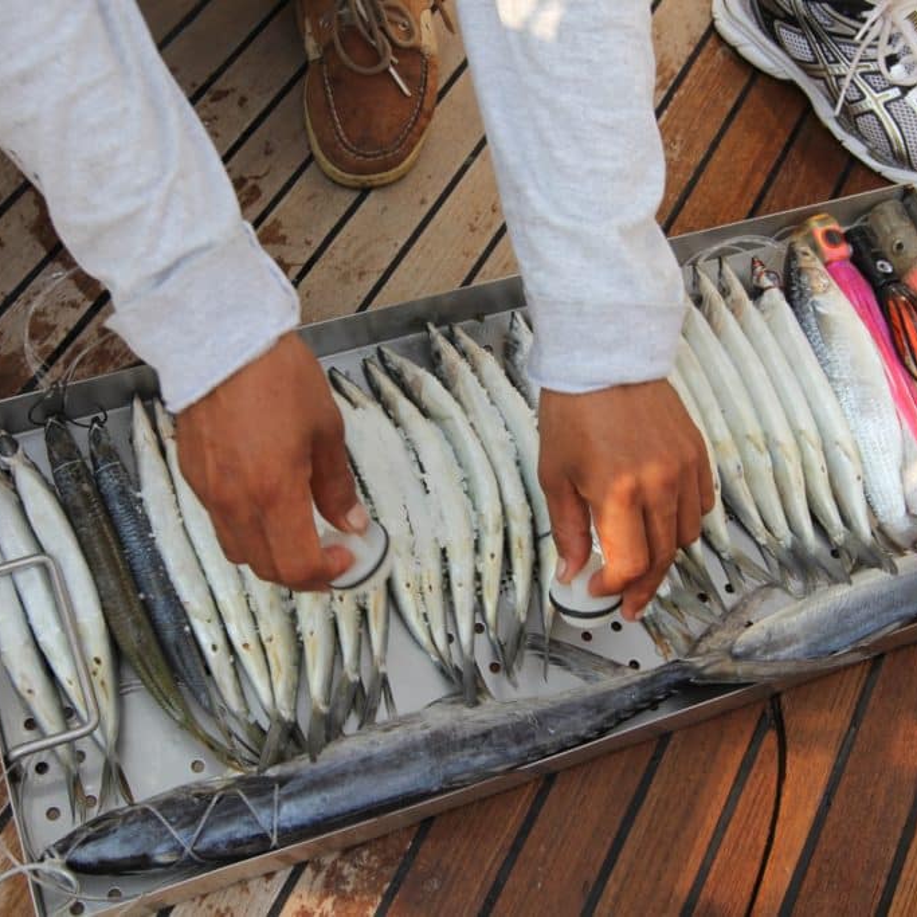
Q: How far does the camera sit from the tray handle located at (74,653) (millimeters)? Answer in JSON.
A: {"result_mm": 958}
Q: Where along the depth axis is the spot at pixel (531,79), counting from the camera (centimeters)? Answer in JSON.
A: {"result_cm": 79.4}
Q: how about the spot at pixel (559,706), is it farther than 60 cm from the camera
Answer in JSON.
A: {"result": true}
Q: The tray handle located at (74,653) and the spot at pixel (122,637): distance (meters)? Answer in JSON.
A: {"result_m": 0.042}
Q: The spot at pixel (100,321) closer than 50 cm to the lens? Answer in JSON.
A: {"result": false}
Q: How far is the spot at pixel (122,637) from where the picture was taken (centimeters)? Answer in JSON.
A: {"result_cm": 99.4}
